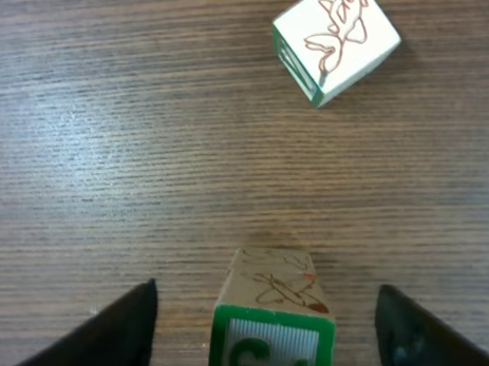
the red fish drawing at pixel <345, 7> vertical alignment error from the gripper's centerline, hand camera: up by 7.5 centimeters
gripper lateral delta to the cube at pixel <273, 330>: right by 0.2 centimeters
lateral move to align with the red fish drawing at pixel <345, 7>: right by 2.5 centimeters
